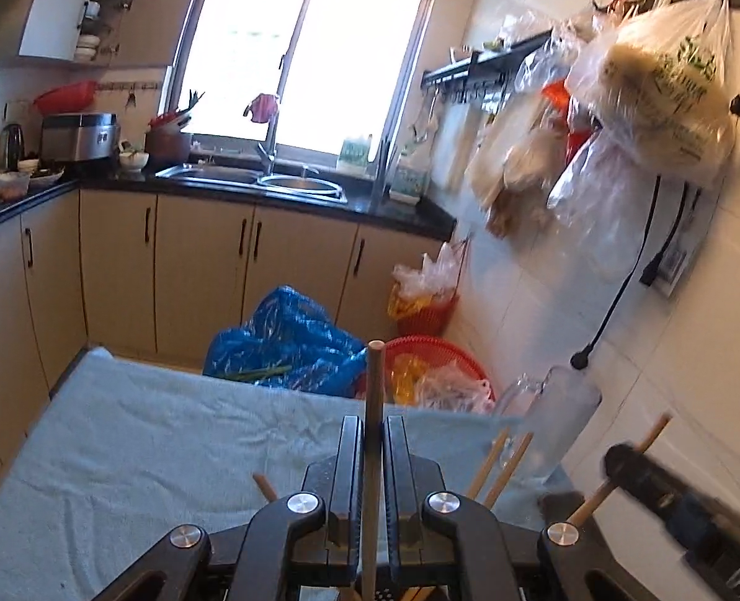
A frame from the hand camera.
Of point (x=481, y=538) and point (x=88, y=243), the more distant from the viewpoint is point (x=88, y=243).
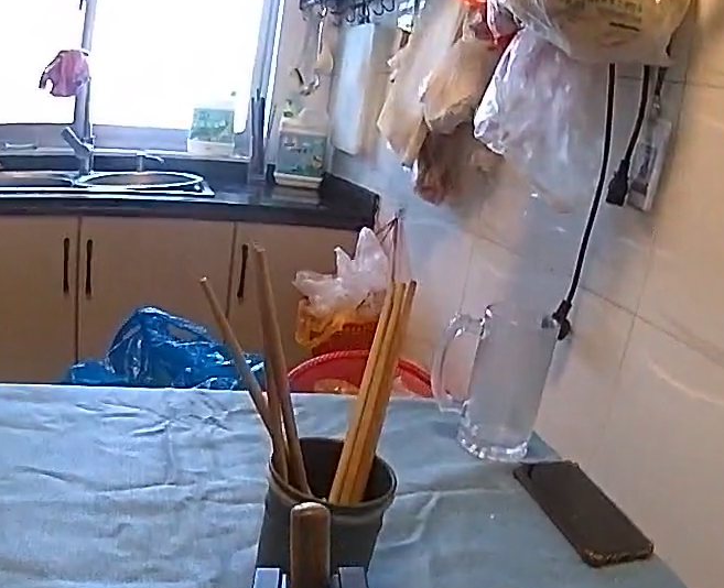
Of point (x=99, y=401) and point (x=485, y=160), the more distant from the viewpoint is point (x=485, y=160).
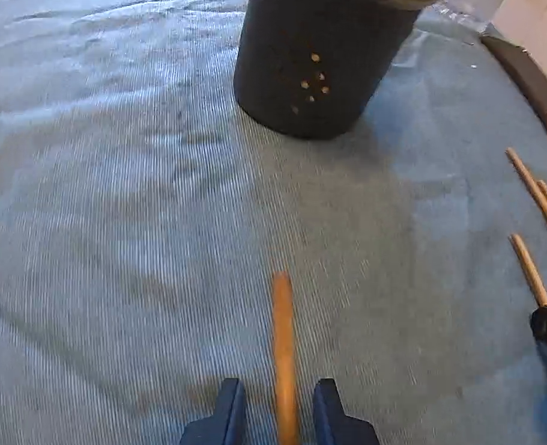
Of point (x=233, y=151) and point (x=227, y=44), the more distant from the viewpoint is point (x=227, y=44).
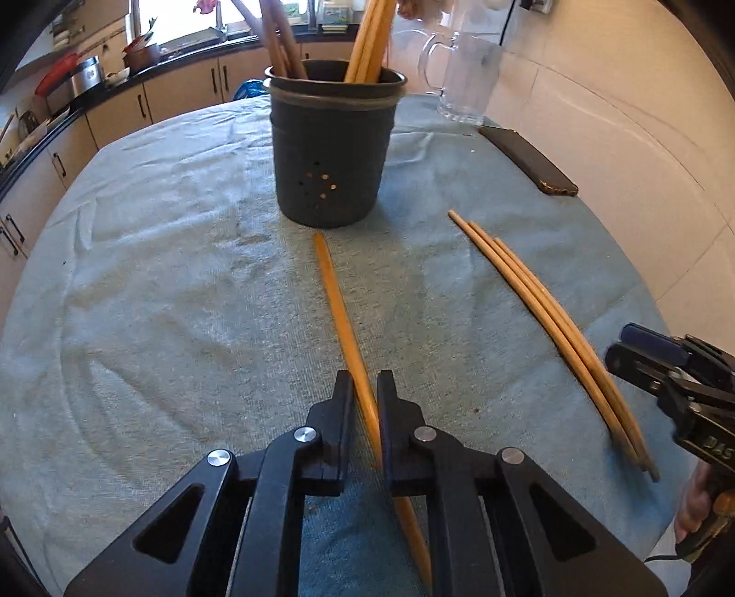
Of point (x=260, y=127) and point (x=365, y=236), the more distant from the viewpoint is point (x=260, y=127).
